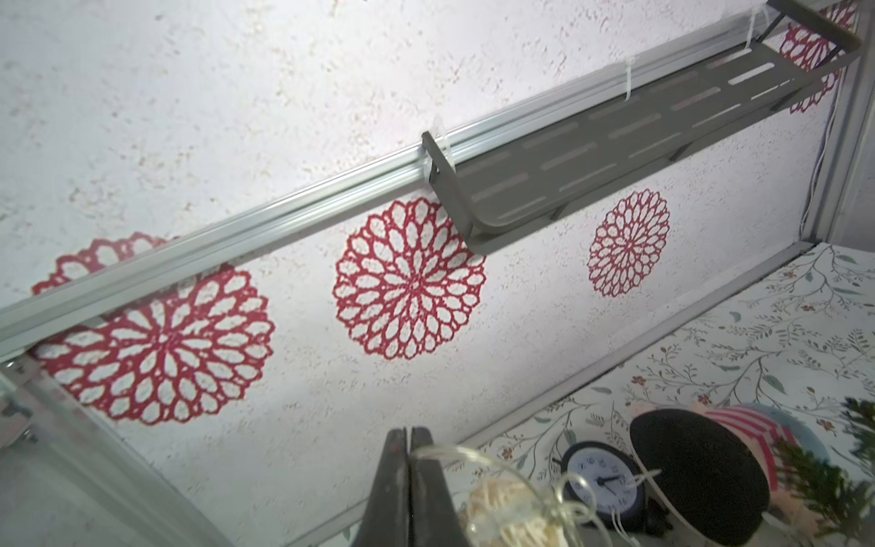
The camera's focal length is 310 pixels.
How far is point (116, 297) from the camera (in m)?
0.293
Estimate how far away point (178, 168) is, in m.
0.287
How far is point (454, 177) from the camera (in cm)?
29.9
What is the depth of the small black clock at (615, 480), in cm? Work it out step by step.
Actual span: about 6.2 cm
Edge pixels: (596, 497), (636, 464)
Span in the image = sqrt((636 - 596)^2 + (497 - 464)^2) = 52 px
Depth = focal length * actual span / span in the image = 310 * 6.2 / 52 = 37.0 cm
